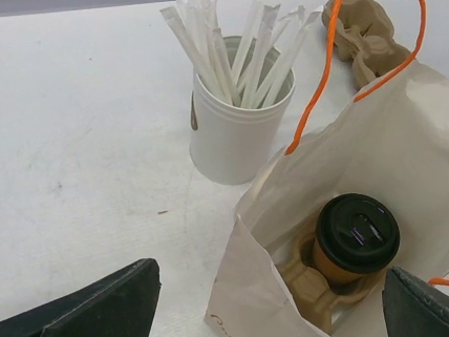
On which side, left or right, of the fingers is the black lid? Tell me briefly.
Easy: right.
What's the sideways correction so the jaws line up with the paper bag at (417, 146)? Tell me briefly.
Looks like 12.2 cm to the right.
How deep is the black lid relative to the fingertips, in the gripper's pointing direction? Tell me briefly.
Estimated 17.8 cm.
